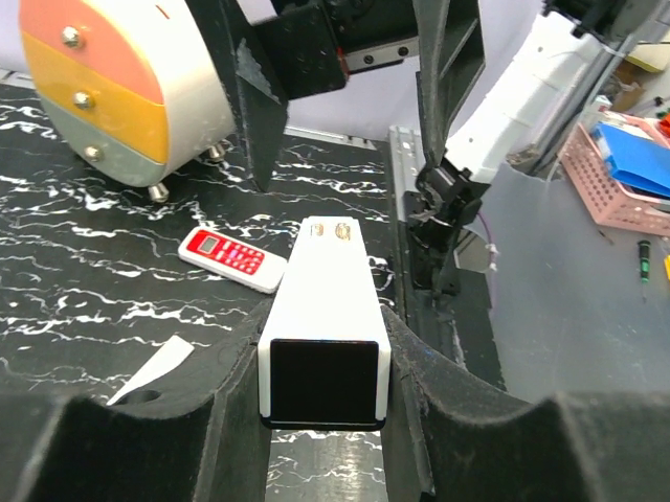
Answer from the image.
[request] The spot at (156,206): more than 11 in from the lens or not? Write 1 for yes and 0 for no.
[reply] 1
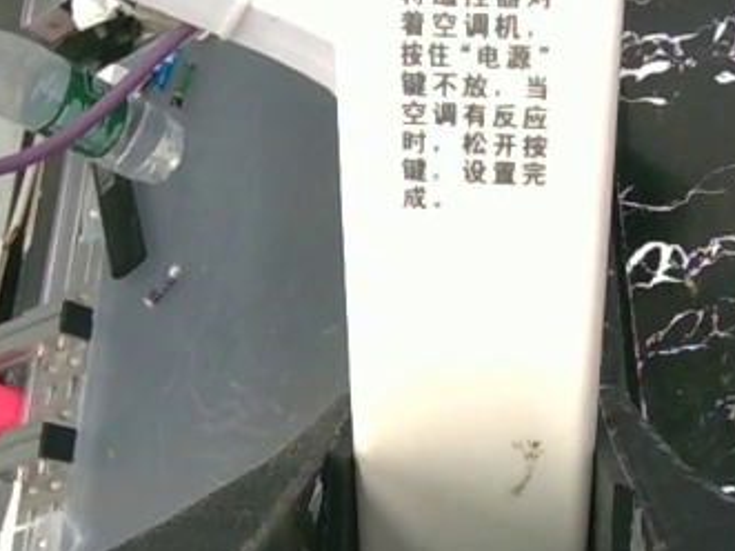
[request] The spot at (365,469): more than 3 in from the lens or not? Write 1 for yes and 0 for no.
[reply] 1
